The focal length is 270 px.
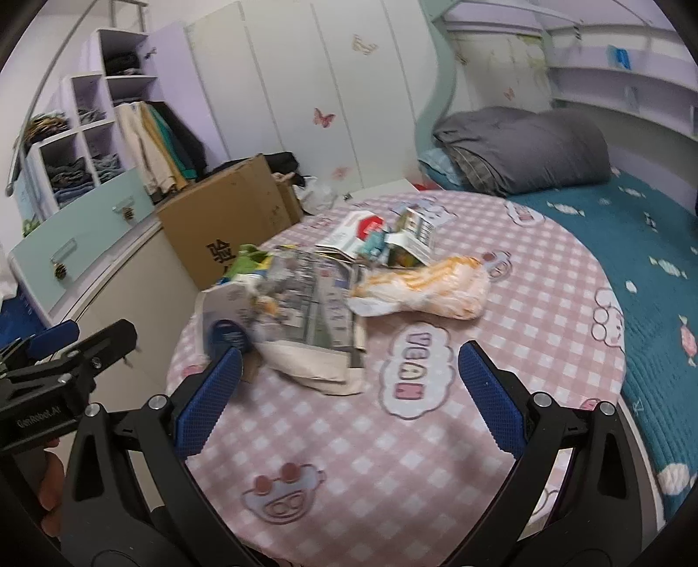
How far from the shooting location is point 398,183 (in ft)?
5.032

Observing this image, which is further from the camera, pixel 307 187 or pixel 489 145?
pixel 307 187

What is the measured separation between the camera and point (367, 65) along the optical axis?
3.963 ft

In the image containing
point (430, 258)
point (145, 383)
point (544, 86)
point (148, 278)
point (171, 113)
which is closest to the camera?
point (430, 258)

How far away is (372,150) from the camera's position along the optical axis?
59.09 inches

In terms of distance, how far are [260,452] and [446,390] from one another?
0.157 m

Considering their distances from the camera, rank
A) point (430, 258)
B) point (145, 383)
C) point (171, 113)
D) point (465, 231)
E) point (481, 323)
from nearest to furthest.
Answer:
point (481, 323)
point (430, 258)
point (465, 231)
point (145, 383)
point (171, 113)

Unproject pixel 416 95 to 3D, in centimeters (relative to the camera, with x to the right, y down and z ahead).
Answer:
(38.6, -101.6, 131.4)

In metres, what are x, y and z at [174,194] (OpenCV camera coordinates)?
(-0.911, -0.382, 1.141)

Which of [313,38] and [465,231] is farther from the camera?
[313,38]

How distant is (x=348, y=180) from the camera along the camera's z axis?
5.241 ft

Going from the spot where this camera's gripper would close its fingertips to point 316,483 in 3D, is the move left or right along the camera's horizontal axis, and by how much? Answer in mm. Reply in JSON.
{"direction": "left", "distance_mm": 25}

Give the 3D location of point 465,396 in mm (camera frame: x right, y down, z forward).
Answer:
(85, 95, 171)

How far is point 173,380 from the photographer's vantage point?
0.260 metres

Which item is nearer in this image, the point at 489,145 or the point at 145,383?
the point at 145,383

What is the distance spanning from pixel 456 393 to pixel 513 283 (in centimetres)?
13.9

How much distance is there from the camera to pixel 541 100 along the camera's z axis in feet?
4.063

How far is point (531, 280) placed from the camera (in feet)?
0.782

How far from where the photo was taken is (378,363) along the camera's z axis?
0.223 meters

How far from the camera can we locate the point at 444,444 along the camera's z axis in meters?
0.146

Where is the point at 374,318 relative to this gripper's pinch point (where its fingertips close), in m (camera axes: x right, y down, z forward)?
(0.023, 0.014, 0.141)

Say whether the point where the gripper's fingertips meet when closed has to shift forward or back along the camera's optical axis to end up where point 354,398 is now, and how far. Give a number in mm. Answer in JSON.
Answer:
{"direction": "forward", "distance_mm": 70}

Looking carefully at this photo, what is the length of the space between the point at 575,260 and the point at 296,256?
1.049 feet

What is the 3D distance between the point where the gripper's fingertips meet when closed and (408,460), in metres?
0.101

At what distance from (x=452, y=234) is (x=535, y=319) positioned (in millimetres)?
182

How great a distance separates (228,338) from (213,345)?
0.069ft

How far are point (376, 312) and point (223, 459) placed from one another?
19.2 centimetres
